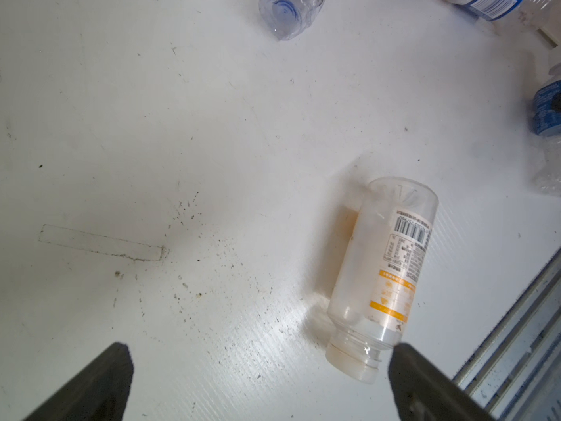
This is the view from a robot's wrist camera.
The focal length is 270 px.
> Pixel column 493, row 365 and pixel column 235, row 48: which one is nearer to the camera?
pixel column 235, row 48
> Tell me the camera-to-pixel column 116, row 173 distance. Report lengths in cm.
19.4
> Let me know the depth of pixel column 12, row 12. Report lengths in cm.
17.8
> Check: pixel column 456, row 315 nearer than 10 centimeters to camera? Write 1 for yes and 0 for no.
0
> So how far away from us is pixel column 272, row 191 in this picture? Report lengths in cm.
23.2
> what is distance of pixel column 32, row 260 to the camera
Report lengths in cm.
17.4
